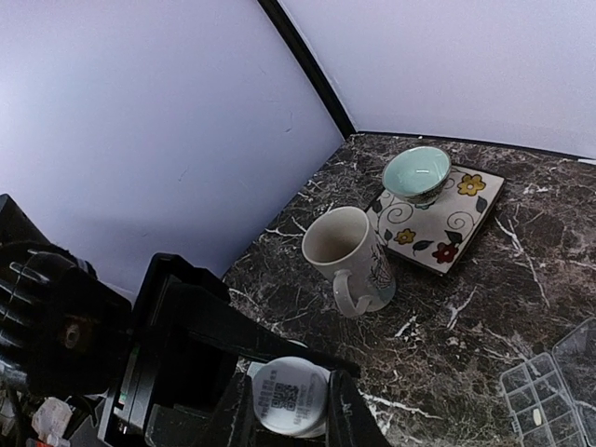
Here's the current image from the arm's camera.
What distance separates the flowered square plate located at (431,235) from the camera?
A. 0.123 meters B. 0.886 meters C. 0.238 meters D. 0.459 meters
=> D.
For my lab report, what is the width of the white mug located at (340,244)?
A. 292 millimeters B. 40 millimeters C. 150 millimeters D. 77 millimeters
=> D.
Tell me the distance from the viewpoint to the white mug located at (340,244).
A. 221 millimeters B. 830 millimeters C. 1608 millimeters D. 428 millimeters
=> D.
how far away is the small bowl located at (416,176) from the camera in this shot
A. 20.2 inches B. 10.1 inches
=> A.
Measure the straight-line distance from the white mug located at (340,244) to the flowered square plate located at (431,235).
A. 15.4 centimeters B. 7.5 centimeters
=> A.
